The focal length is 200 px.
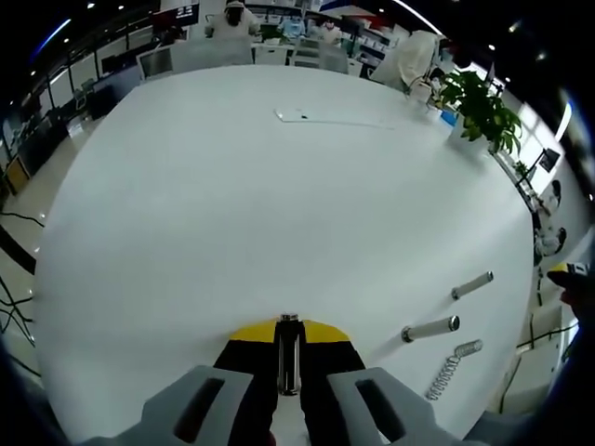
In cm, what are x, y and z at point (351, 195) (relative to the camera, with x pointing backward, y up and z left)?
(-22.2, 4.3, -7.0)

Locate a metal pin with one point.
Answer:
(289, 359)

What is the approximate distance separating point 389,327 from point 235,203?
18.8 cm

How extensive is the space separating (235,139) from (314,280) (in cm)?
21.7

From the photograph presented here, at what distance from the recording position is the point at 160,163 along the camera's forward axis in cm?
20.8

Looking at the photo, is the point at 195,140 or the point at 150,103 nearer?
the point at 195,140

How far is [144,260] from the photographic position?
0.463 feet

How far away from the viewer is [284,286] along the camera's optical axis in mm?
153

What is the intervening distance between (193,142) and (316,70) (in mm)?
795

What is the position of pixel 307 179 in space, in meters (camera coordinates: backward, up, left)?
(-0.223, 0.061, -0.017)

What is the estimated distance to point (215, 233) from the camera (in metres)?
0.168

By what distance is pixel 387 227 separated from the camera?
20.4 centimetres

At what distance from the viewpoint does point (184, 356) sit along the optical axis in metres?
0.109

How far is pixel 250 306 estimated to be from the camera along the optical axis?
0.140m

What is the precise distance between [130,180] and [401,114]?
0.722 metres

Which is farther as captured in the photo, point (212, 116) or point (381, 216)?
point (212, 116)

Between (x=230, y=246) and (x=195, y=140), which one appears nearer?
(x=230, y=246)

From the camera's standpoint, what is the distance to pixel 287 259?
0.546ft
